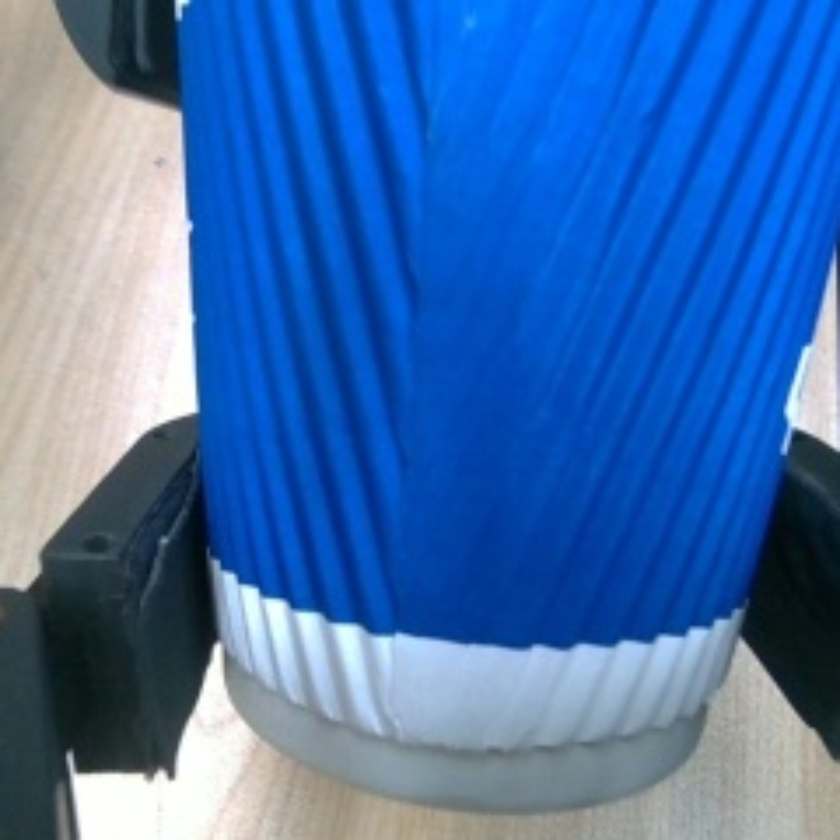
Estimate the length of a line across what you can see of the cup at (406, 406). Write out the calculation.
Actual size ≈ 5.1 cm
Endpoints: (201, 406), (785, 406)
Apparent size = 785 - 201 = 584 px
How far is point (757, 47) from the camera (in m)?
0.050
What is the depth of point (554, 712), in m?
0.064
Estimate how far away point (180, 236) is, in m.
0.180
